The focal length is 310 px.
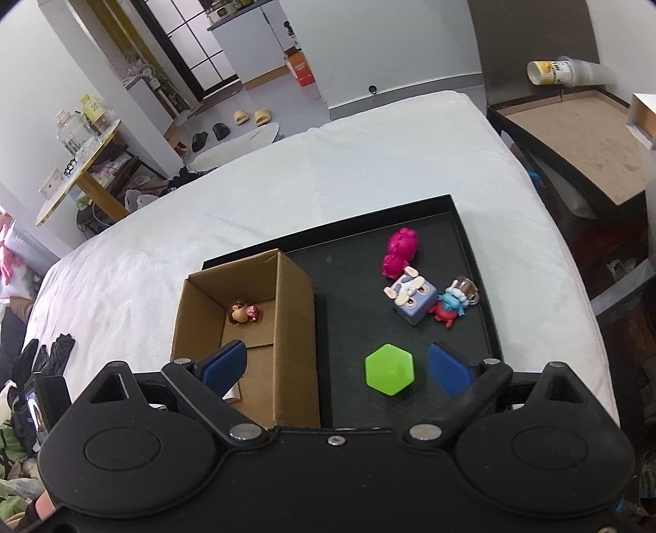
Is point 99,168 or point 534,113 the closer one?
point 534,113

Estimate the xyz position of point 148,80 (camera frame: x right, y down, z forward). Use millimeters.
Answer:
(-1820, -1869, 2122)

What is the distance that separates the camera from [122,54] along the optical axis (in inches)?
75.24

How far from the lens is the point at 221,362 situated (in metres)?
0.10

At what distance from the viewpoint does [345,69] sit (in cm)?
130.0

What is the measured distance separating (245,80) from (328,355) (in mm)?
2733

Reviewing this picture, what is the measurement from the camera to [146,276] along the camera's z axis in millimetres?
588

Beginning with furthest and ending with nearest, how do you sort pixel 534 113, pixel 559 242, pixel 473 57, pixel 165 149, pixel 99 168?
1. pixel 165 149
2. pixel 99 168
3. pixel 473 57
4. pixel 534 113
5. pixel 559 242

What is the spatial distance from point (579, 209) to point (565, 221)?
37mm

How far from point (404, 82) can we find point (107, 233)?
150.9 cm

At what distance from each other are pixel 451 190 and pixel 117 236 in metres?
0.92

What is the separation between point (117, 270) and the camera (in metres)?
0.67

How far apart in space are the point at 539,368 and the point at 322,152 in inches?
20.74

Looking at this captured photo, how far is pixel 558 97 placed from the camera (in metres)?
0.47

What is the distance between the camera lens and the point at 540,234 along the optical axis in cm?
32.6

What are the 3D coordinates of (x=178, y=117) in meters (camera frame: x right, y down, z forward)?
(-1.622, -1.606, 2.572)

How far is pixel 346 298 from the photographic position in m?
0.38

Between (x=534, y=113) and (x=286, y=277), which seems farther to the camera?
(x=534, y=113)

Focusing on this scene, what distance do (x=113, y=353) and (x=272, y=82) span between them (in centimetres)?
244.4

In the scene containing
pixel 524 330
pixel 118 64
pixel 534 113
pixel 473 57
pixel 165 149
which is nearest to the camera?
pixel 524 330

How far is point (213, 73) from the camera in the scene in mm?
2511

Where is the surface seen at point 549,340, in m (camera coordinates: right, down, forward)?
(0.229, 0.073, 0.264)

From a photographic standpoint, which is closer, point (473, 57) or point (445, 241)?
point (445, 241)
